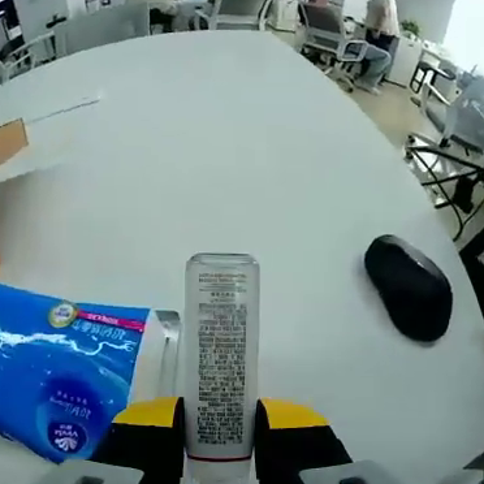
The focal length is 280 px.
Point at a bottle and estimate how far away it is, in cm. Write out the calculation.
Location: (223, 350)
Edge pixels: (184, 383), (256, 385)
Span in the image = sqrt((256 - 184)^2 + (385 - 383)^2) = 72 px
Physical span: about 2.7 cm
Depth = focal length * physical span / span in the image = 280 * 2.7 / 72 = 10.5 cm
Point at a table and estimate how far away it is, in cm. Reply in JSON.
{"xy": [229, 155], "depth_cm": 28.2}
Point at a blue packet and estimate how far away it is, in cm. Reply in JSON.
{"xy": [51, 366], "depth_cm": 11.7}
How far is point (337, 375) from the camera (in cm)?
17.2
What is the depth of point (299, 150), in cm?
28.6
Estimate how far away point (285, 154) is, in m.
0.282
